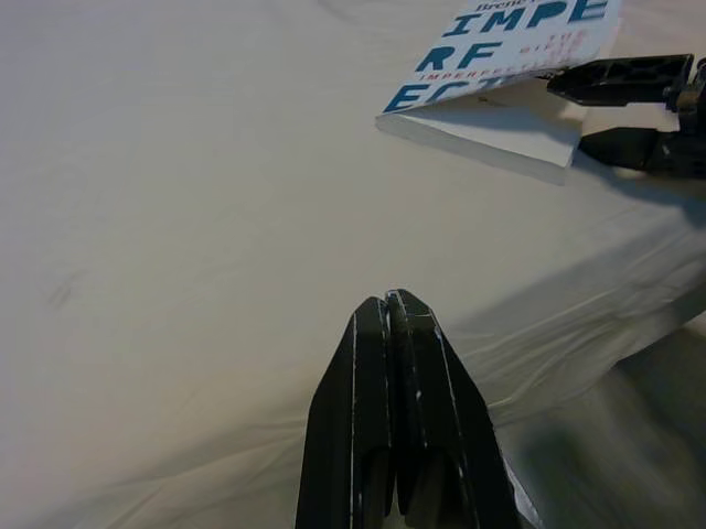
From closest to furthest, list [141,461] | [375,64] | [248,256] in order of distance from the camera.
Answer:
[141,461] → [248,256] → [375,64]

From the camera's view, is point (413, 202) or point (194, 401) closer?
point (194, 401)

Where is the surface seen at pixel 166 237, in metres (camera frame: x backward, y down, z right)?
(-0.312, -0.020, -0.134)

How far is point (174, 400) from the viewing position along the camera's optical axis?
0.830ft

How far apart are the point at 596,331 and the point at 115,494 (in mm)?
284

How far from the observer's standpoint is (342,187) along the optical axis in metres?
0.316

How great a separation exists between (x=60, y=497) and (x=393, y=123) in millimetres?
313

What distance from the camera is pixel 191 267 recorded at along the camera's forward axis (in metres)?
0.296

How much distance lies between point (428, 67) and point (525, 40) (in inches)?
2.98

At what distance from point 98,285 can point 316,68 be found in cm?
24.9

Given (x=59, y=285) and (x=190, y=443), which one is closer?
(x=190, y=443)

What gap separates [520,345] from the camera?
258 mm

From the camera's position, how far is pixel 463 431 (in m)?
0.065

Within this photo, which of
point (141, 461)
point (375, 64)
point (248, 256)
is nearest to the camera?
point (141, 461)

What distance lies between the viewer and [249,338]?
26.5cm

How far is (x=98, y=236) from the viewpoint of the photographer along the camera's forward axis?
322 millimetres

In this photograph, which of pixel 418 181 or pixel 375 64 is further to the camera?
pixel 375 64

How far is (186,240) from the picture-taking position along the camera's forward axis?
1.013ft

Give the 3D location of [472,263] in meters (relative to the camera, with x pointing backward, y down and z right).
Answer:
(-0.277, -0.002, 0.070)

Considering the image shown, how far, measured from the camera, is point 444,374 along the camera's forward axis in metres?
0.073

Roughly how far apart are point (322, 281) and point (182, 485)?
135 mm

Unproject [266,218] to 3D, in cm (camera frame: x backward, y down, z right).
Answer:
(-31.0, -3.3, -6.3)
